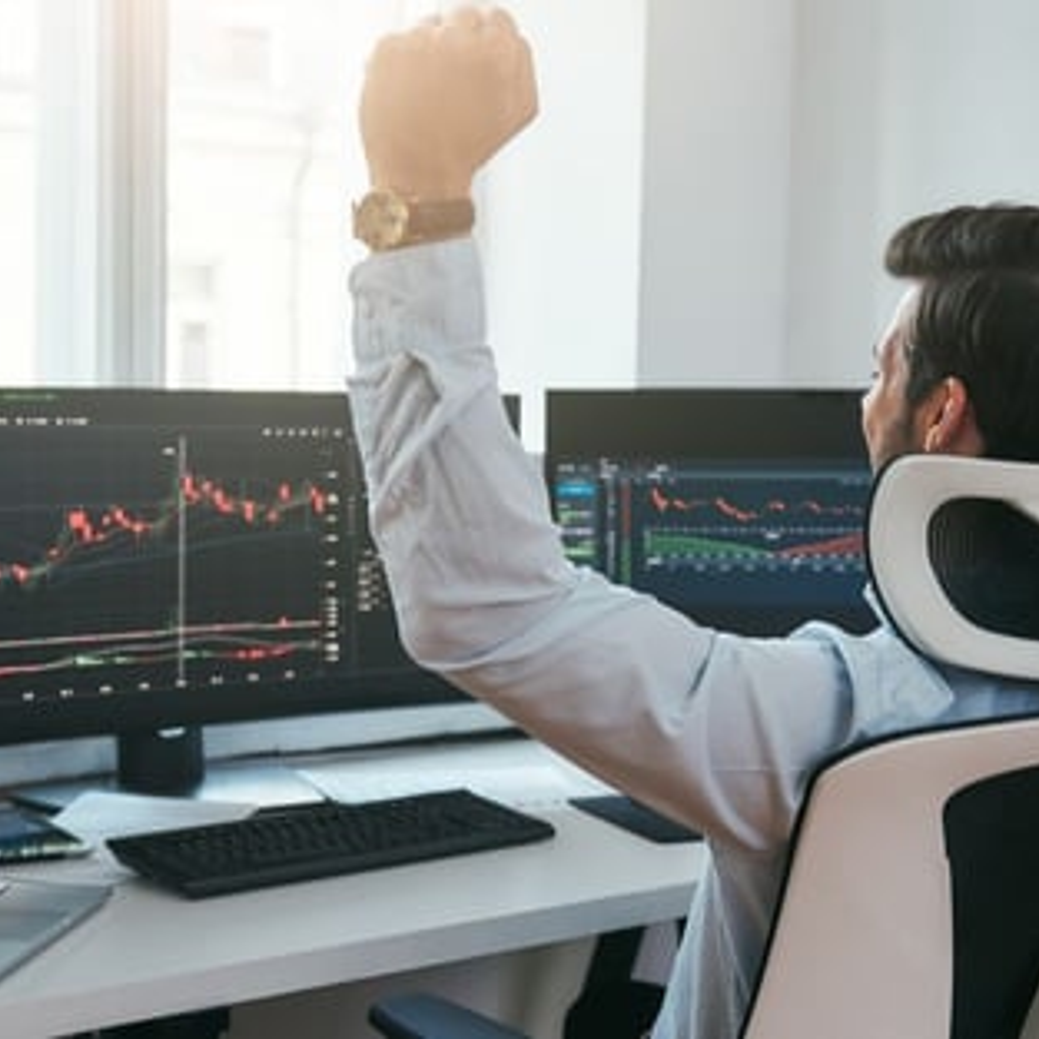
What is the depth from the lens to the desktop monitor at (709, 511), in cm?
246.1
